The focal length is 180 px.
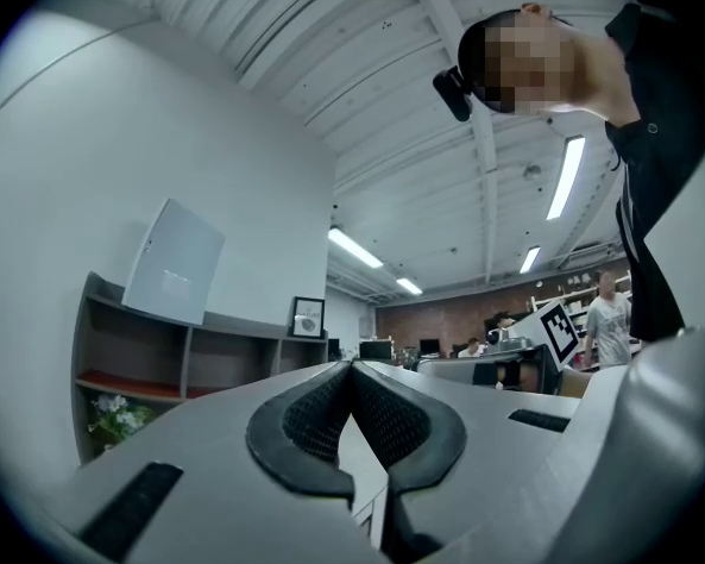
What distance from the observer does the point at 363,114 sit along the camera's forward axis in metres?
1.125

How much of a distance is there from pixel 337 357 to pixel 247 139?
336.4 centimetres

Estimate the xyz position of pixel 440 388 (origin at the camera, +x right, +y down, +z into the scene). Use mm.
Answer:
(41, 50, 74)

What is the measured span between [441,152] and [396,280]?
9.298 ft

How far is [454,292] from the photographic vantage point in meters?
4.559

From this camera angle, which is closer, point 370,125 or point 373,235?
point 370,125

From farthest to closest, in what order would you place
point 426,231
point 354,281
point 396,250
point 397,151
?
1. point 354,281
2. point 396,250
3. point 426,231
4. point 397,151

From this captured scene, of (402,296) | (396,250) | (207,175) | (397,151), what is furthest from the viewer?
(402,296)

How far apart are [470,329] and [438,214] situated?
3519mm

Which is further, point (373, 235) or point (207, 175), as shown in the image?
point (373, 235)

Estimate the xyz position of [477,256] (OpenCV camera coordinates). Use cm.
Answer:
(262.1, -51.6, 334.0)

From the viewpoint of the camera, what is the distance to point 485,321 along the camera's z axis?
4058 mm

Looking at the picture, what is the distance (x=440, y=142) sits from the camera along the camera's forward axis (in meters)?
1.310

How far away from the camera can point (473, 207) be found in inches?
81.73

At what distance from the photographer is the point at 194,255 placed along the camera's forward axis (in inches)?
17.00

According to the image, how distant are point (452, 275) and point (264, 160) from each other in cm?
459.4

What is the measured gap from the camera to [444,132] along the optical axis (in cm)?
120.2

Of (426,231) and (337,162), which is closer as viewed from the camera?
(337,162)

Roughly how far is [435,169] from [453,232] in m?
1.338

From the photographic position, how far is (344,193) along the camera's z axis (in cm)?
196.3

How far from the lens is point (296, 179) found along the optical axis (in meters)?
1.021

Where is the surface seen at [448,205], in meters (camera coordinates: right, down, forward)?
(1.264, -0.990, 2.082)

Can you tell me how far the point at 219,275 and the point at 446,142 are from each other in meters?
2.022
